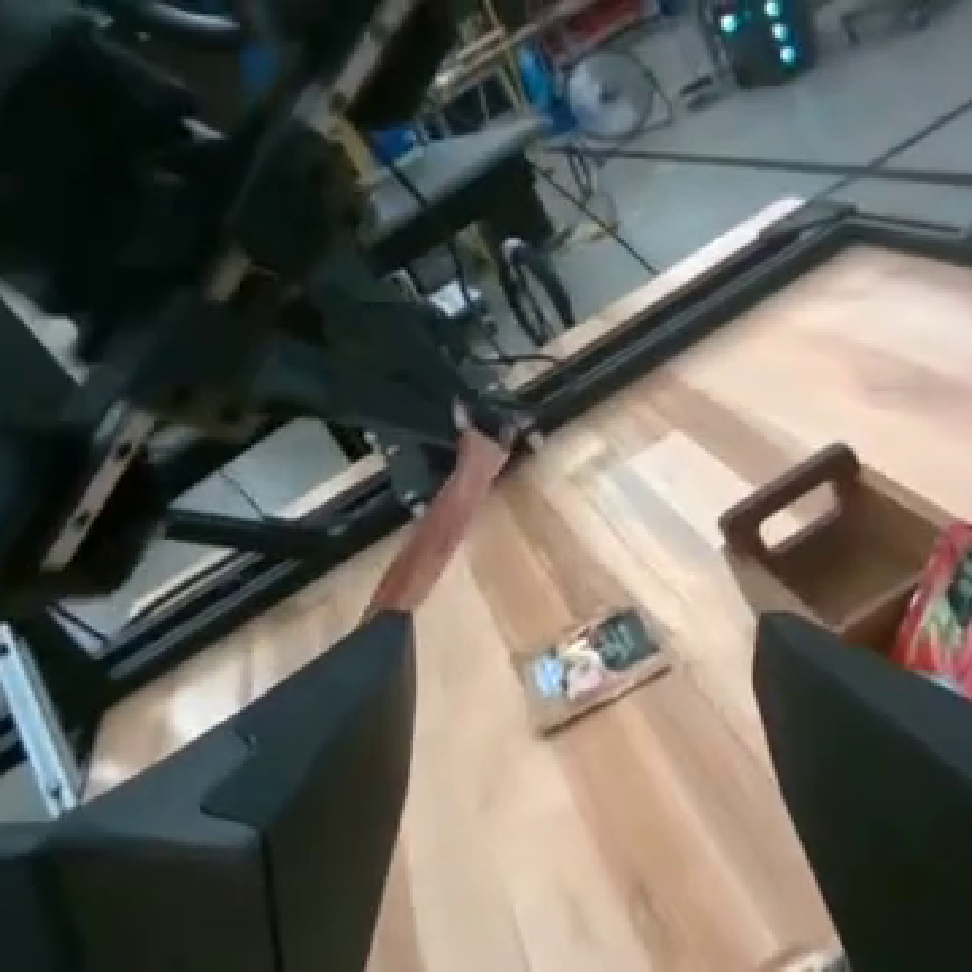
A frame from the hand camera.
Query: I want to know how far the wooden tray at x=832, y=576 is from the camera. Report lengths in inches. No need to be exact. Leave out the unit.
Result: 16
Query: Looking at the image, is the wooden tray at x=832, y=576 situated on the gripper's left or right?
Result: right
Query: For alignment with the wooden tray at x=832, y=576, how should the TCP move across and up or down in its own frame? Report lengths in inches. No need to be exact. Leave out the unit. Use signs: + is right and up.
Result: [6, -5]
